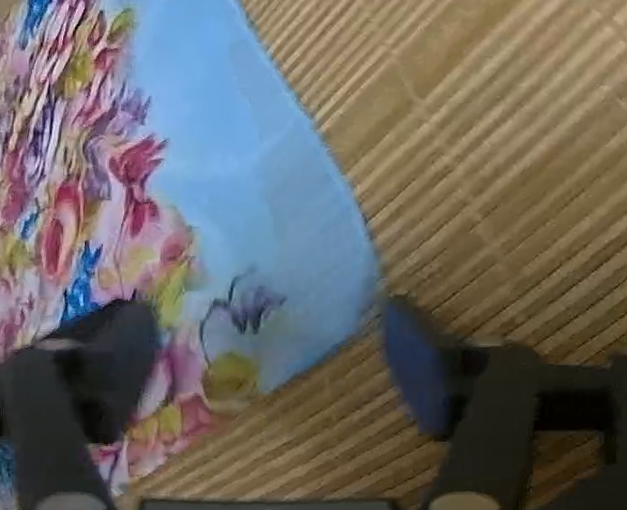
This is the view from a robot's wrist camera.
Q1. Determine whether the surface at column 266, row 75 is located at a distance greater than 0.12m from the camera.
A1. yes

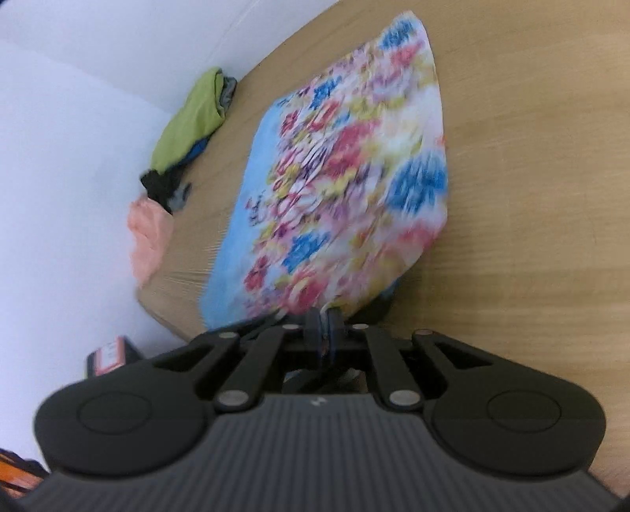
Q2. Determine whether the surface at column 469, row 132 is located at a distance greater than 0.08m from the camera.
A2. yes

